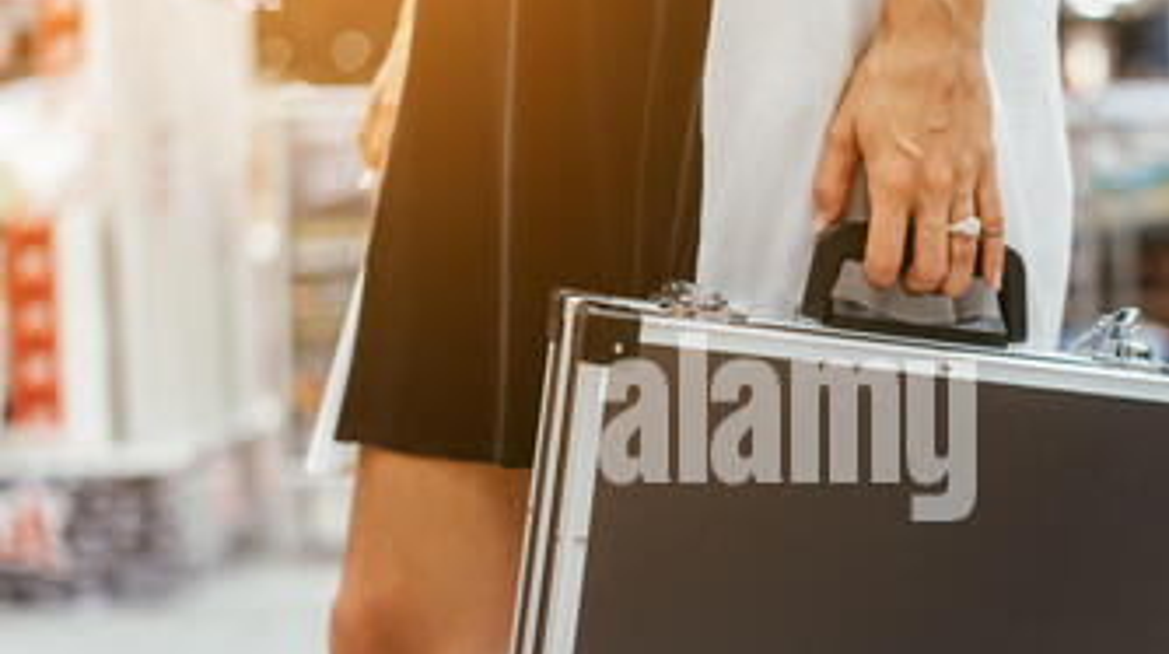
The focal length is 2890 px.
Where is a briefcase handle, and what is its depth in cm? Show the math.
Position in the image: (946, 333)
Opposite edges: (810, 278), (1027, 316)
Span in the image = √((1027 - 810)² + (316 - 278)²) = 220 px
True span ≈ 13.5 cm
Distance = focal length × true span / span in the image = 2890 × 13.5 / 220 = 177.3 cm
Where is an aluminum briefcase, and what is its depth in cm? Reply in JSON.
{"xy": [873, 543], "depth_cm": 178.3}
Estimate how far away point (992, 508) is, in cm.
178.3
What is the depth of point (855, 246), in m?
1.769
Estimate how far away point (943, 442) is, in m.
1.760
